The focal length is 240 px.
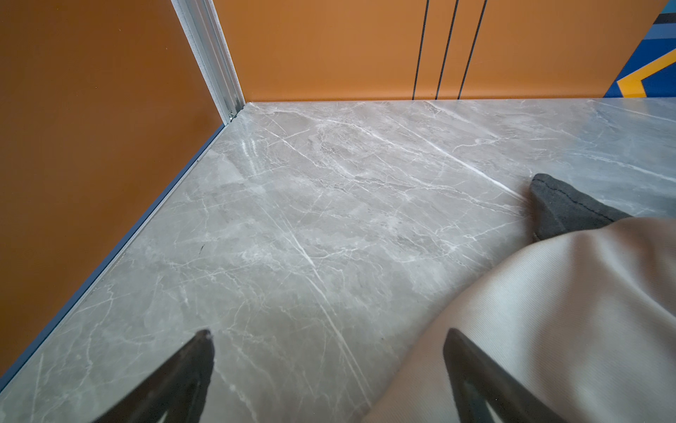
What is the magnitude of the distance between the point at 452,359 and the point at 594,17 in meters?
0.459

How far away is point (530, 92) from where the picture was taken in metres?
0.373

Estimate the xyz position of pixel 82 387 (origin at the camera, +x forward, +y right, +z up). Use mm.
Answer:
(156, -164, -111)

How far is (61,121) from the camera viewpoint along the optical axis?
0.764 ft

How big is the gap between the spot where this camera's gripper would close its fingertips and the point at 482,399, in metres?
0.055

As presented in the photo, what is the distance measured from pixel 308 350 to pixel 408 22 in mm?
406

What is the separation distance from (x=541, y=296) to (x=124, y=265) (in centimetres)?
32.3

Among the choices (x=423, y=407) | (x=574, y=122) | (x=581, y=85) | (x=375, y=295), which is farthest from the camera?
(x=581, y=85)

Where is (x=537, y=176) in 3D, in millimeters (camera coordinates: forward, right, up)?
(220, 193, 27)

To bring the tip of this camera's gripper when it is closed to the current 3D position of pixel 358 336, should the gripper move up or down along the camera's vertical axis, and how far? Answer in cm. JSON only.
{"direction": "down", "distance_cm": 3.0}

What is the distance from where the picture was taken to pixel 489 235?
0.200 metres

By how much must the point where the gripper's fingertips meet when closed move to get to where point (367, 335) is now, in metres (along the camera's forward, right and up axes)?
(0.066, 0.026, -0.030)

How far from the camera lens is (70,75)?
237 millimetres

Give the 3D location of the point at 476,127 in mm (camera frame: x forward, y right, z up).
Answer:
(306, 189, 97)

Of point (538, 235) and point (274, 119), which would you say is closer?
point (538, 235)

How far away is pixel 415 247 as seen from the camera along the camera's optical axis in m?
0.199

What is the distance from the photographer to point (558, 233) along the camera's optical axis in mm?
183

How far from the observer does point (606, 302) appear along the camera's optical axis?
0.376 ft

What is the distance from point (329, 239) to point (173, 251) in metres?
0.148

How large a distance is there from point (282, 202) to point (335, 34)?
27.9 centimetres

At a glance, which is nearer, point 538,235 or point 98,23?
point 538,235

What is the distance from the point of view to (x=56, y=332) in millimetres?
182

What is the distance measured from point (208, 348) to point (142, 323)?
138 mm

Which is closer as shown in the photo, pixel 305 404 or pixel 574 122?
pixel 305 404

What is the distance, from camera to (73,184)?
24.5 cm

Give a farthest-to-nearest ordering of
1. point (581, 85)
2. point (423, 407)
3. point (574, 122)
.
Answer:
point (581, 85), point (574, 122), point (423, 407)

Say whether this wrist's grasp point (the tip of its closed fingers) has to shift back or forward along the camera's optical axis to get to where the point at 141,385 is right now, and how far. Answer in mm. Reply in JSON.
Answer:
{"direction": "back", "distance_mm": 29}
